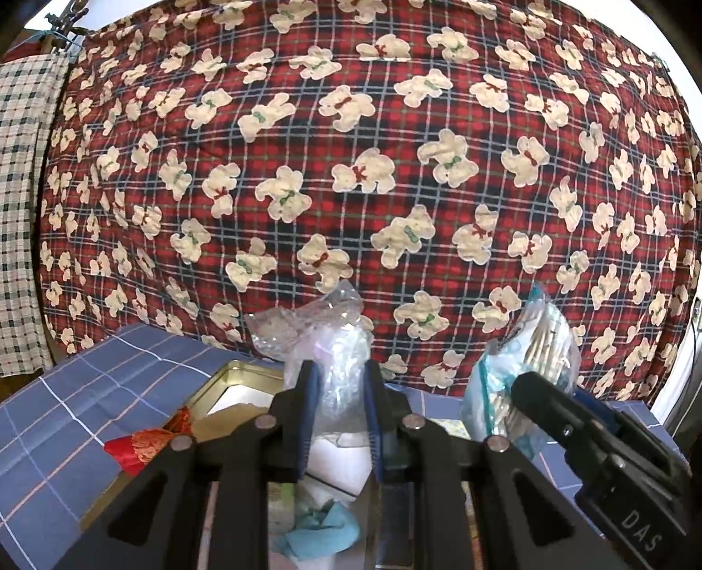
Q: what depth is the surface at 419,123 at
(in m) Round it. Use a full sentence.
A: The camera sees the surface at 419,123 at a depth of 0.29 m.
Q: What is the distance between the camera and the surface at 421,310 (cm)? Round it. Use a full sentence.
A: Looking through the camera, the surface at 421,310 is about 36 cm away.
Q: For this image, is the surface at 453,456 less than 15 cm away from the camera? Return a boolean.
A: True
